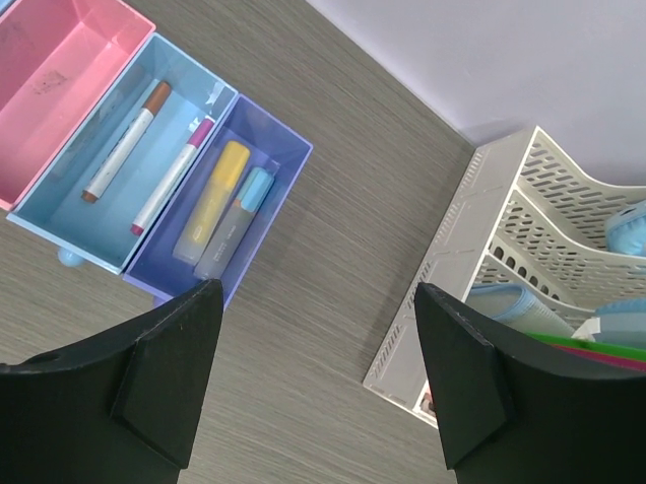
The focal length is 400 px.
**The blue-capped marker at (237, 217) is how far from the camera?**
14.2 inches

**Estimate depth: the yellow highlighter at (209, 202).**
13.8 inches

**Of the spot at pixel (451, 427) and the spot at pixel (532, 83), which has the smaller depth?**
the spot at pixel (451, 427)

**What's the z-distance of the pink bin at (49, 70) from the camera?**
12.8 inches

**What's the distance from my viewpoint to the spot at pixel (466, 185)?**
18.7 inches

